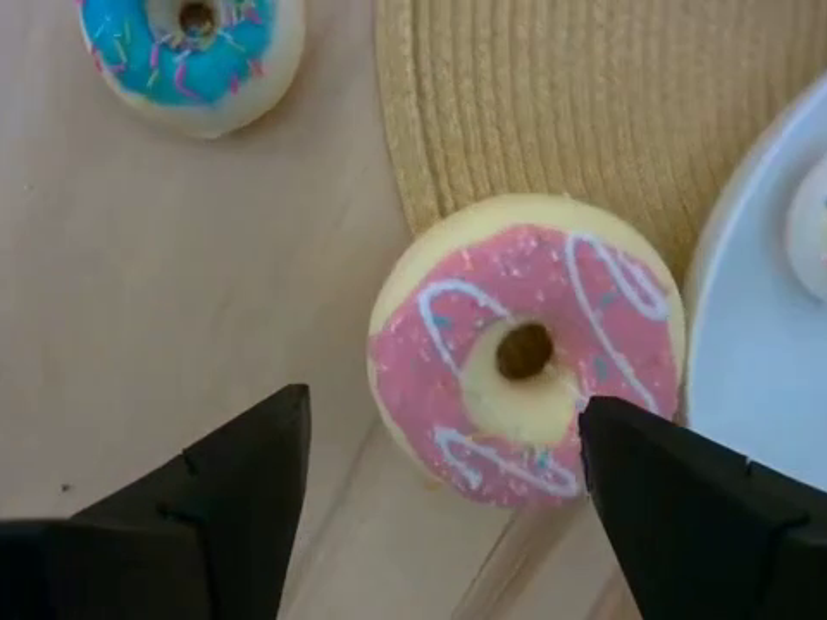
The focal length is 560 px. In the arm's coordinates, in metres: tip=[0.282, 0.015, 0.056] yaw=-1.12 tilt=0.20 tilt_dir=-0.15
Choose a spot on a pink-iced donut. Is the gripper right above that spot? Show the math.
Pink-iced donut: pixel (524, 352)
Where the gripper would land: (431, 377)
Gap right in the picture: about 0.028 m
Gap up in the picture: about 0.001 m
Picture right, in the arm's axes = (cos(yaw), sin(yaw)) = (cos(-1.12), sin(-1.12)) = (0.436, -0.900)
Picture up, in the arm's axes = (-sin(yaw), cos(yaw)) = (0.900, 0.436)
Move = gap right * picture right + gap up * picture up = 0.028 * (0.436, -0.900) + 0.001 * (0.900, 0.436) = (0.013, -0.025) m
Goal = tip + move = (0.282, 0.015) + (0.013, -0.025) = (0.295, -0.010) m
Distance to move = sqrt(0.013^2 + (-0.025)^2) = 0.028 m
Lined up (within 0.02 m)? 0.028 >= 0.02, so no
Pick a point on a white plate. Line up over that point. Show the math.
White plate: pixel (810, 360)
Where the gripper would land: (431, 377)
Gap right in the picture: about 0.113 m
Gap up in the picture: about -0.003 m
Picture right, in the arm's axes = (cos(yaw), sin(yaw)) = (cos(-1.12), sin(-1.12)) = (0.436, -0.900)
Picture up, in the arm's axes = (-sin(yaw), cos(yaw)) = (0.900, 0.436)
Move = gap right * picture right + gap up * picture up = 0.113 * (0.436, -0.900) + (-0.003) * (0.900, 0.436) = (0.047, -0.103) m
Goal = tip + move = (0.282, 0.015) + (0.047, -0.103) = (0.329, -0.088) m
Distance to move = sqrt(0.047^2 + (-0.103)^2) = 0.113 m
Lined up to begin with (within 0.02 m)? 0.113 >= 0.02, so no
